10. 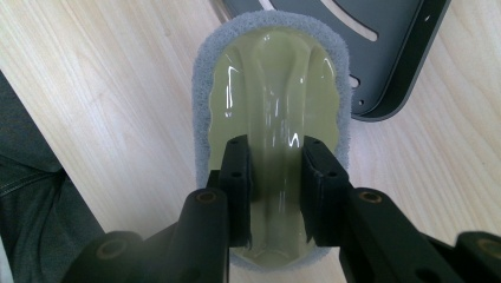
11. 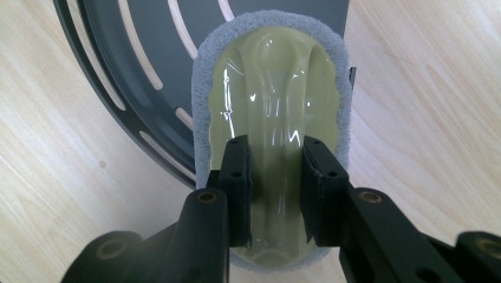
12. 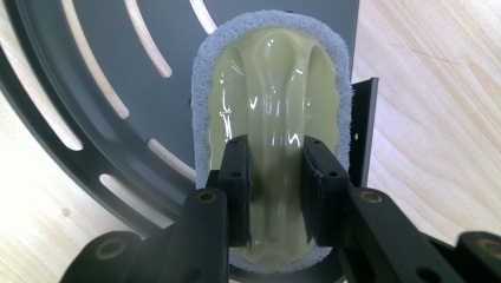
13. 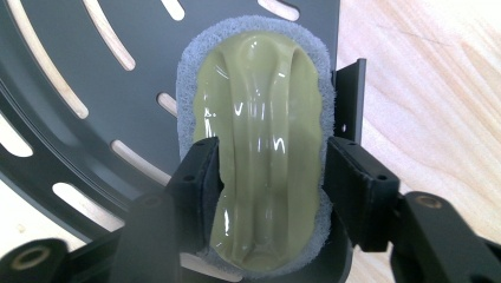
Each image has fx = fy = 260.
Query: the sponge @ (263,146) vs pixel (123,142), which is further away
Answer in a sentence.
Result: Of the sponge @ (263,146) and pixel (123,142), the more remote from the camera is pixel (123,142).
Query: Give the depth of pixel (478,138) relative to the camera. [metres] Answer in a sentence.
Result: The z-distance from the camera to pixel (478,138) is 0.156m.
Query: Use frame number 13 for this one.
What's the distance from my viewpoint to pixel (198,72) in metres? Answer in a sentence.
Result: The image puts pixel (198,72) at a depth of 0.104m.
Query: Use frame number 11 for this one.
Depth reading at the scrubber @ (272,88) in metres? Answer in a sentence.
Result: The z-distance from the camera to the scrubber @ (272,88) is 0.092m.
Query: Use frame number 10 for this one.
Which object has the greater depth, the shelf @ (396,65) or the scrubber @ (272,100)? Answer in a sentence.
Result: Checking the shelf @ (396,65) against the scrubber @ (272,100), the farther from the camera turns out to be the shelf.
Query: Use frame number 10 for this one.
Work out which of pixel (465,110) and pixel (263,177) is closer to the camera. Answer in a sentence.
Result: Of pixel (465,110) and pixel (263,177), the shallower in depth is pixel (263,177).
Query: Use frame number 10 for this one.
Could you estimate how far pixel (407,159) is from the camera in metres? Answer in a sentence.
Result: From the lens, pixel (407,159) is about 0.232m away.
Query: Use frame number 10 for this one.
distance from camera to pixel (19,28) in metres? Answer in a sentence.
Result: The distance between the lens and pixel (19,28) is 0.223m.
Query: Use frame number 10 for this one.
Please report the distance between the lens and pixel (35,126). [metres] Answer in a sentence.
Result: The camera is separated from pixel (35,126) by 0.328m.
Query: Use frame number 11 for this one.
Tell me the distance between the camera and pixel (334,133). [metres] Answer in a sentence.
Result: The estimated depth of pixel (334,133) from the camera is 0.130m.
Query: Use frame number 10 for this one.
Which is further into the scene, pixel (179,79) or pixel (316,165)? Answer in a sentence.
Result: Ranking pixel (179,79) and pixel (316,165) by depth, the farther comes out as pixel (179,79).
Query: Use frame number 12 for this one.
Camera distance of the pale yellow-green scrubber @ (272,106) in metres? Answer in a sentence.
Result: The camera sees the pale yellow-green scrubber @ (272,106) at a depth of 0.091m.
